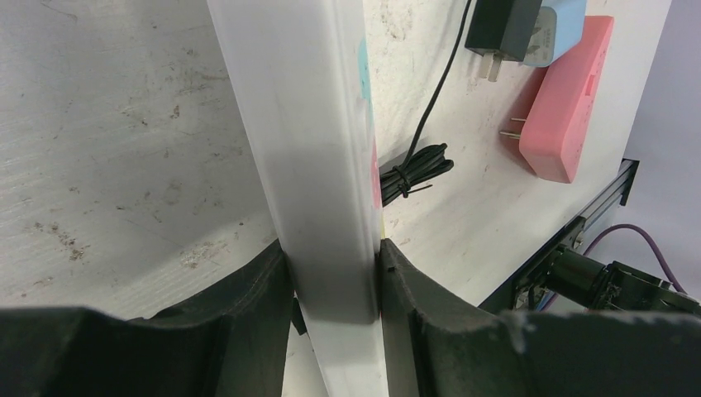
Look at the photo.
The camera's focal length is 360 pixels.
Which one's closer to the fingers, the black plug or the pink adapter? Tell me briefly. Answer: the black plug
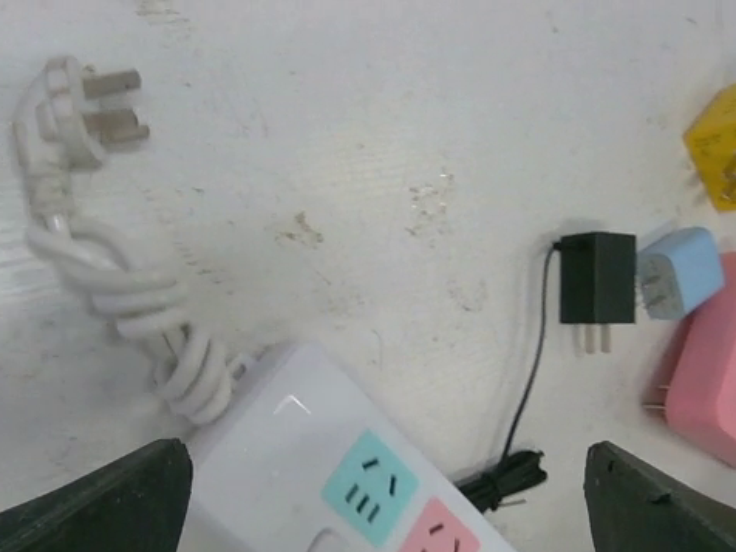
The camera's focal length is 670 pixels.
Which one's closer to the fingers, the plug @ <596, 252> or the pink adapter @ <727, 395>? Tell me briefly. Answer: the plug
